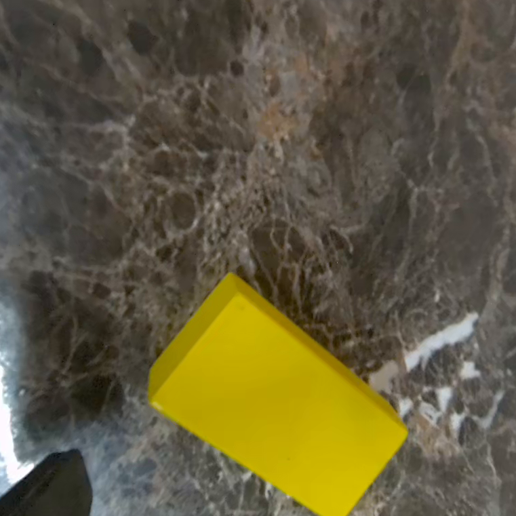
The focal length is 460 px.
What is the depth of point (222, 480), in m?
0.123
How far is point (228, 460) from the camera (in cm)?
12.2
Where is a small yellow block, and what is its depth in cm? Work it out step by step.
Pixel: (245, 381)
Opposite edges: (235, 458), (323, 348)
Span in pixels = √((323 − 235)² + (458 − 348)²) = 141 px
Real span ≈ 3.1 cm
Depth = focal length × real span ÷ span in pixels = 460 × 3.1 ÷ 141 = 10.1 cm
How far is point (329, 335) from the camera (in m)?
0.124
